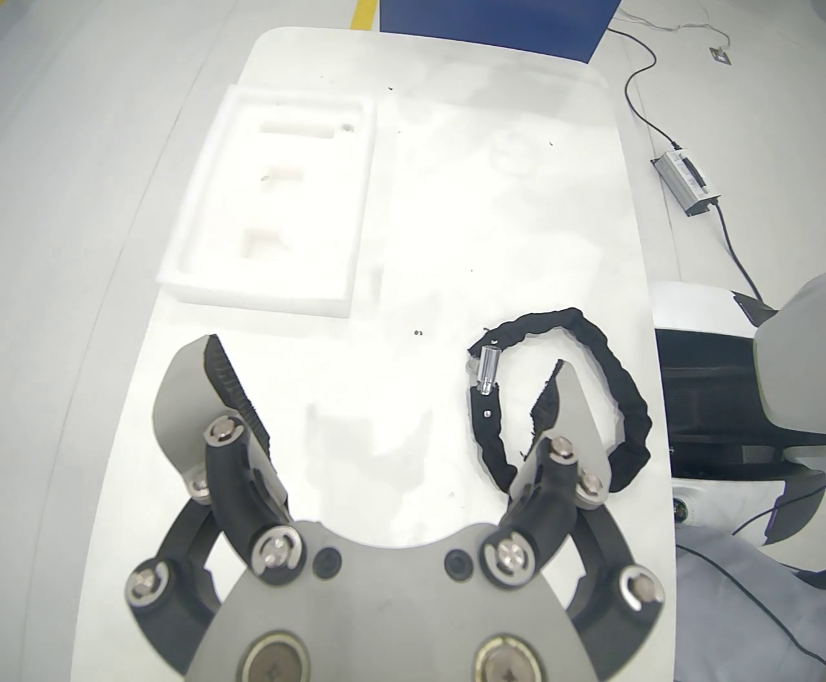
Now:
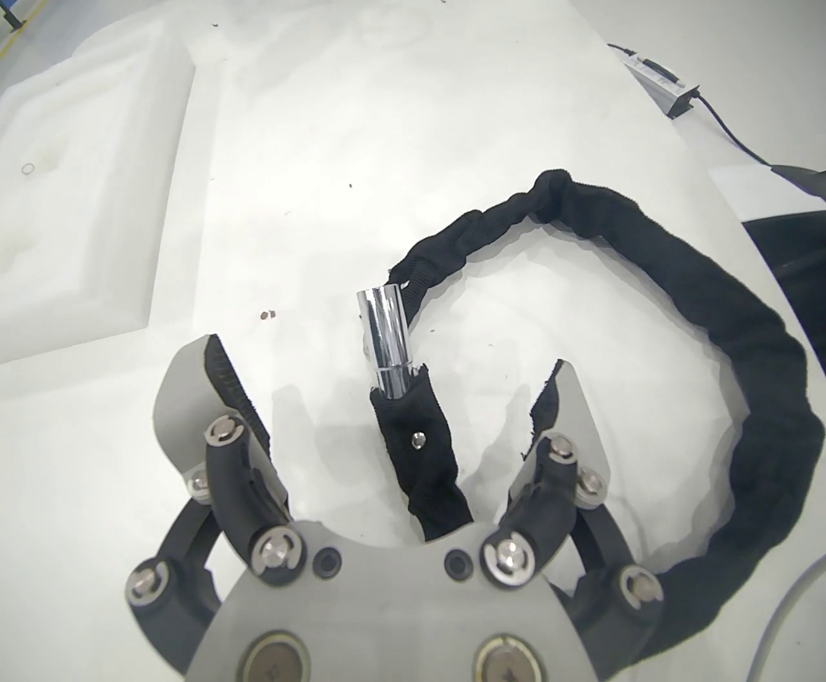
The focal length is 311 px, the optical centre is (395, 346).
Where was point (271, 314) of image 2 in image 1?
[420, 333]
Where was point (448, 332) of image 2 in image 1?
[505, 369]
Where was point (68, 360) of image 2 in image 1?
[295, 321]
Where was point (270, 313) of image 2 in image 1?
[419, 332]
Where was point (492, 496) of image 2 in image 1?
[508, 445]
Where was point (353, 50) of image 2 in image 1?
[486, 166]
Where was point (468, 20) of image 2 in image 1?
[562, 169]
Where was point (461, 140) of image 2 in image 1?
[536, 263]
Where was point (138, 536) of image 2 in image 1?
[341, 425]
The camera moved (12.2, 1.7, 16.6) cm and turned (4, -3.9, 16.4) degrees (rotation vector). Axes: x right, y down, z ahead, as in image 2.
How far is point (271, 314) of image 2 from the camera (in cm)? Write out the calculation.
Match in image 1: (420, 333)
Lens distortion: small
Corrected for the turn = (420, 333) rotated by (-4, 3.9, -16.4) degrees = (439, 345)
Parallax in x = 439 − 271 = 168 px
Pixels from centre = 439 − 395 = 44 px
Depth = (focal length × move right − pixels from centre × move ahead) / parallax = (311 × 12.2 − 44 × 16.6) / 168 = (3794.2 − 730.4) / 168 = 3063.8 / 168 = 18.2 cm
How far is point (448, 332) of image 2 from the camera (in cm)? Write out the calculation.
Match in image 1: (505, 369)
Lens distortion: small
Corrected for the turn = (505, 369) rotated by (-4, 3.9, -16.4) degrees = (535, 355)
Parallax in x = 535 − 448 = 87 px
Pixels from centre = 535 − 395 = 140 px
Depth = (focal length × move right − pixels from centre × move ahead) / parallax = (311 × 12.2 − 140 × 16.6) / 87 = (3794.2 − 2324) / 87 = 1470.2 / 87 = 16.9 cm
